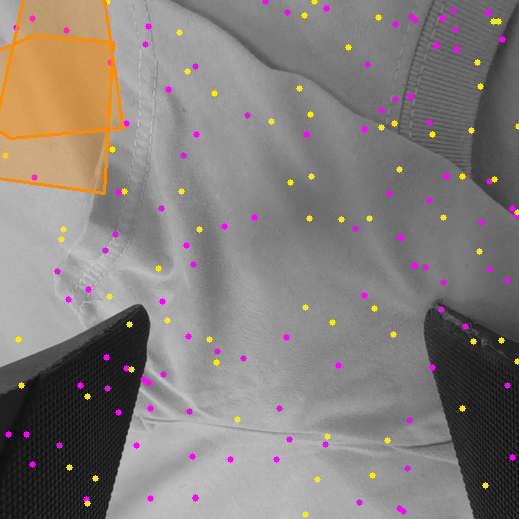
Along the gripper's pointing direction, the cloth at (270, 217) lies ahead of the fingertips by 2.9 cm.
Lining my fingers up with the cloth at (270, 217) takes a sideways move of 0.7 cm left.
